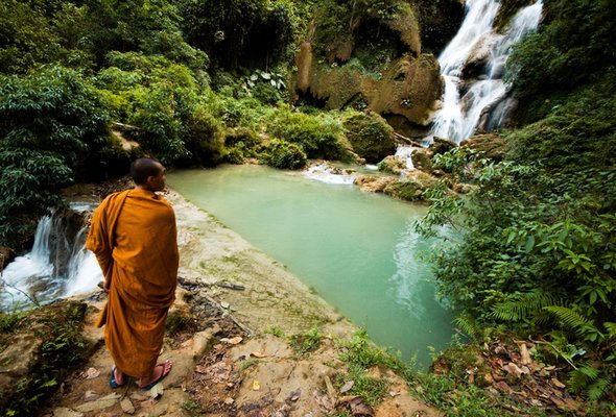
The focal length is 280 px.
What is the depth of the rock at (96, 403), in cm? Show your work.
Edge pixels: (78, 411), (121, 395)
True span ≈ 33.2 cm
Span in pixels = sqrt((121 - 78)^2 + (411 - 395)^2) = 46 px
Depth = focal length * true span / span in pixels = 280 * 33.2 / 46 = 202.1 cm
